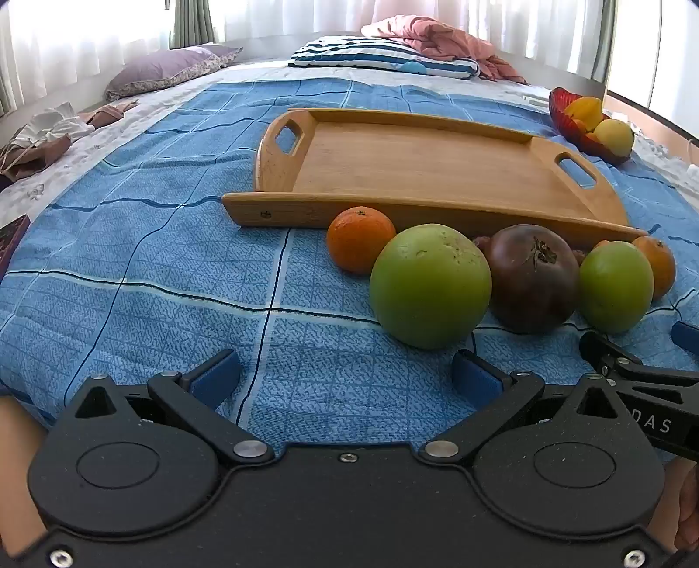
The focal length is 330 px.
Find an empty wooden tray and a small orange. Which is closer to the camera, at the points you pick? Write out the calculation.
Empty wooden tray: pixel (415, 166), depth ≈ 30.3 cm
Small orange: pixel (361, 239), depth ≈ 18.1 cm
Compare the depths: 18.1 < 30.3
Answer: small orange
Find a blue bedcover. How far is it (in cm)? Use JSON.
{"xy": [131, 262], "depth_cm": 18.9}
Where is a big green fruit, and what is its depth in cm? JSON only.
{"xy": [430, 286], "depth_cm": 13.0}
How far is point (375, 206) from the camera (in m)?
0.213
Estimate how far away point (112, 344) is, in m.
0.146
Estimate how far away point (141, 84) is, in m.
0.909
